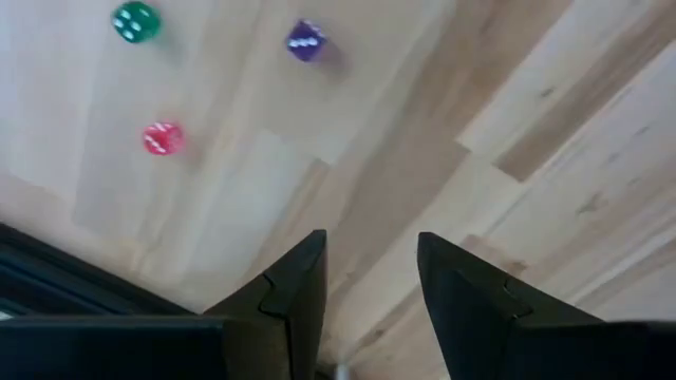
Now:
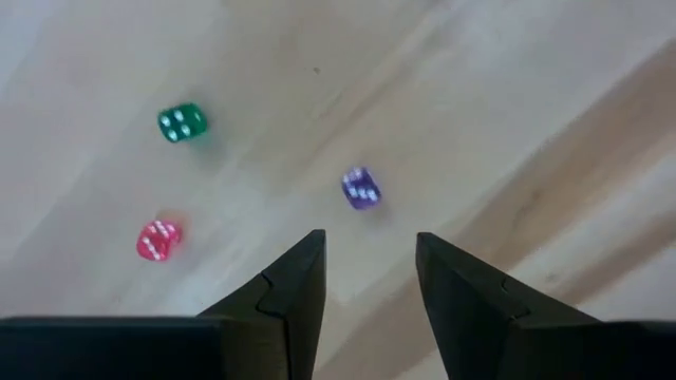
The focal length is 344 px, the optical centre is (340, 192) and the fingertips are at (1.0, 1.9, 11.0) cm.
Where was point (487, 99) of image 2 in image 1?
out of view
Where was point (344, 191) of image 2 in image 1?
[288, 47]
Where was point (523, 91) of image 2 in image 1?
out of view
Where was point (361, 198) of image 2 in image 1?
[302, 47]
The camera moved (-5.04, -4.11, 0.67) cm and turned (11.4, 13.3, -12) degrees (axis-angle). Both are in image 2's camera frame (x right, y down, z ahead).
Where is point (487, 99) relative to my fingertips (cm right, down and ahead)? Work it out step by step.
Same point in image 1: out of view, so can't triangulate
Depth: about 14.7 cm
Right of the camera = (x - centre x) * depth / focal length = (487 - 340) * 14.7 / 344 = 6.3 cm
Down from the camera = (y - centre y) * depth / focal length = (99 - 192) * 14.7 / 344 = -4.0 cm
Offset = (right, down, depth) - fingertips = (6.3, -4.0, 14.7) - (1.0, 1.9, 11.0) = (5.3, -5.9, 3.7) cm
Between the fingers? no
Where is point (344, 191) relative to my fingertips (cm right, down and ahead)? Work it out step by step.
Same point in image 1: (288, 47)
Lens distortion: small
Without the rotation = (288, 47) rotated by (-11.4, -13.3, 12) degrees = (233, 101)
Disparity in x = 233 - 344 = -111 px
Pixels from centre = 233 - 340 = -107 px
Depth = (focal length * move right - pixels from centre * move ahead) / disparity = (344 * (-5.04) - (-107) * 0.67) / (-111) = (-1733.76 - (-71.69)) / (-111) = -1662.07 / (-111) = 15.0 cm
Right of the camera = (x - centre x) * depth / focal length = (344 - 340) * 15.0 / 344 = 0.2 cm
Down from the camera = (y - centre y) * depth / focal length = (191 - 192) * 15.0 / 344 = 0.0 cm
Offset = (right, down, depth) - fingertips = (0.2, 0.0, 15.0) - (1.0, 1.9, 11.0) = (-0.8, -1.9, 4.0) cm
Between the fingers? no
